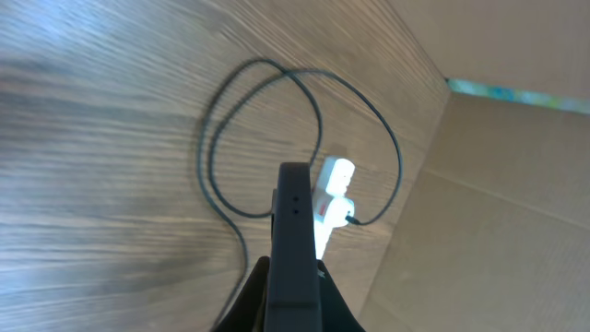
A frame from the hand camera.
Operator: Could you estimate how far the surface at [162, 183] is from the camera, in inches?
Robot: 12.2 in or so.
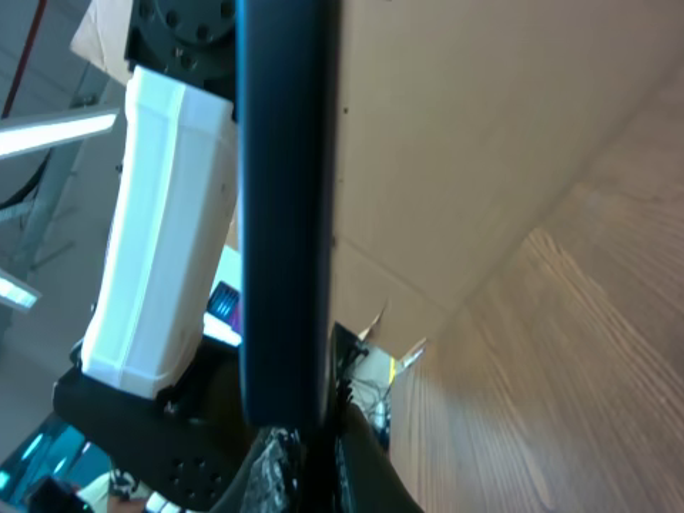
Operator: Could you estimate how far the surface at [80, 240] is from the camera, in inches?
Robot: 166.4 in or so.
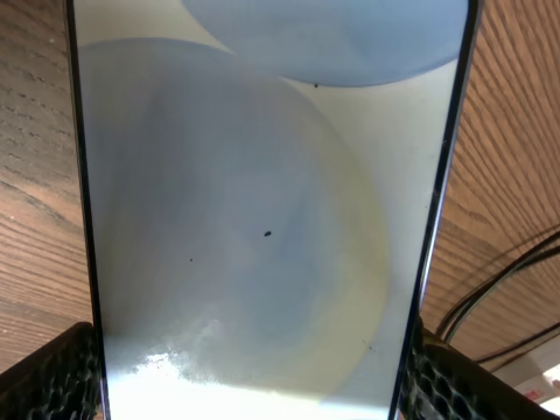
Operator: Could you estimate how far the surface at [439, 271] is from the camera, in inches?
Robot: 10.8 in or so.
